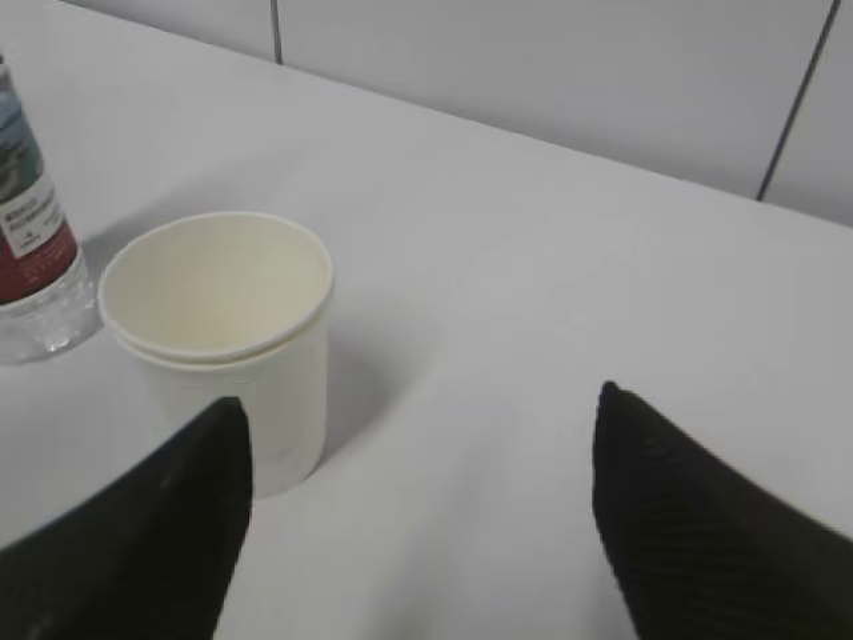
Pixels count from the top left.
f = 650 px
estimated depth of the bottle at (33, 254)	269mm
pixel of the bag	No bag in this image
